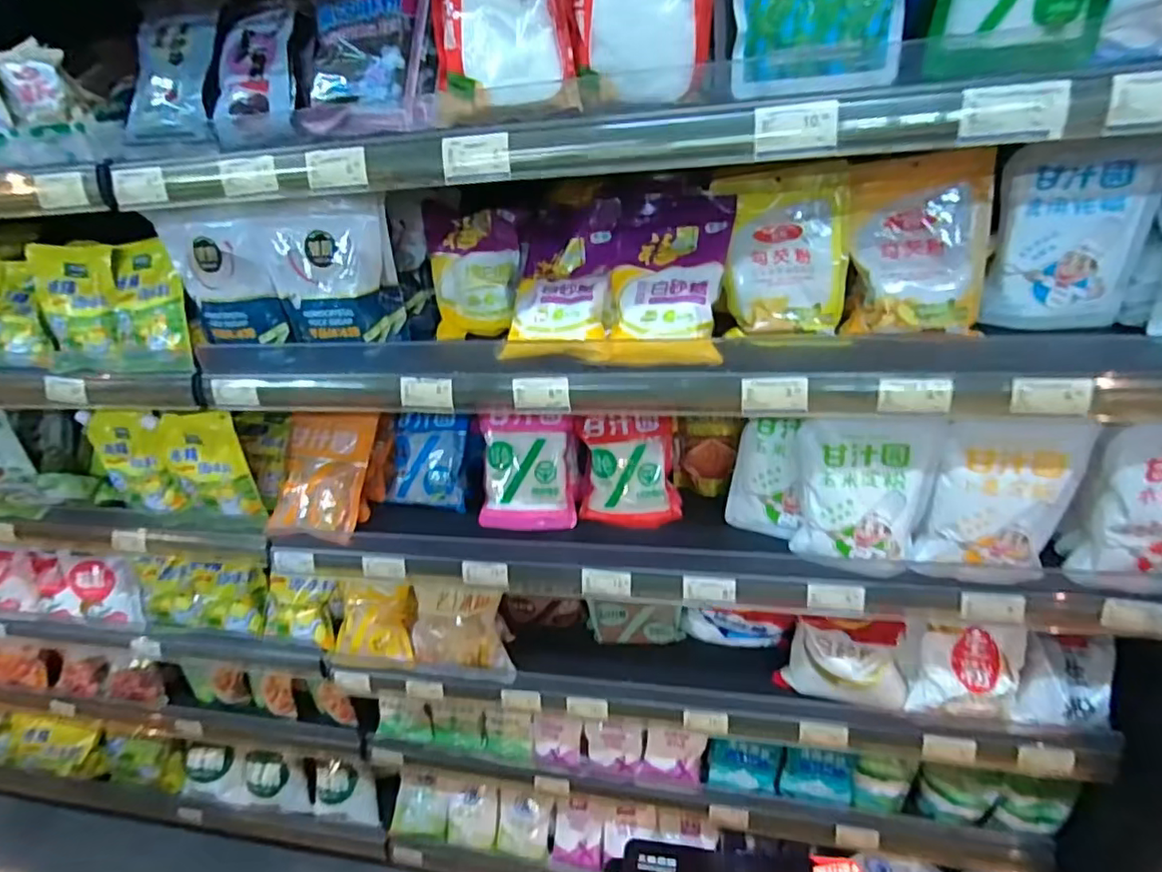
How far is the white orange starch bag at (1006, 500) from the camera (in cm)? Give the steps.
Edge pixels: (914, 569), (1100, 426)
Actual size ≈ 26.6 cm
Size in pixels = sqrt((1100 - 914)^2 + (569 - 426)^2) = 235 px
Focal length ≈ 590 px
Depth = focal length * actual size / size in pixels = 590 * 26.6 / 235 = 66.8 cm
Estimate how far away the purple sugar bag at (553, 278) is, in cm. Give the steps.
Edge pixels: (563, 205), (545, 356)
Actual size ≈ 18.9 cm
Size in pixels = sqrt((563 - 545)^2 + (356 - 205)^2) = 152 px
Depth = focal length * actual size / size in pixels = 590 * 18.9 / 152 = 73.4 cm
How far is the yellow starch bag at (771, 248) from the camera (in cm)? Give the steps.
Edge pixels: (781, 167), (781, 335)
Actual size ≈ 19.1 cm
Size in pixels = 335 - 167 = 168 px
Depth = focal length * actual size / size in pixels = 590 * 19.1 / 168 = 67.1 cm
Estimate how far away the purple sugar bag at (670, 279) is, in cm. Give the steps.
Edge pixels: (677, 193), (661, 364)
Actual size ≈ 20.4 cm
Size in pixels = sqrt((677 - 661)^2 + (364 - 193)^2) = 172 px
Depth = focal length * actual size / size in pixels = 590 * 20.4 / 172 = 70.0 cm
